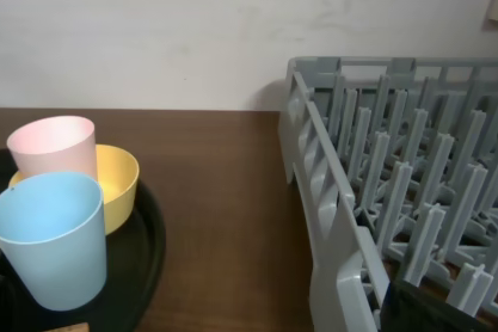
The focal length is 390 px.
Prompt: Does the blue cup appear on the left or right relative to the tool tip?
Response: Left

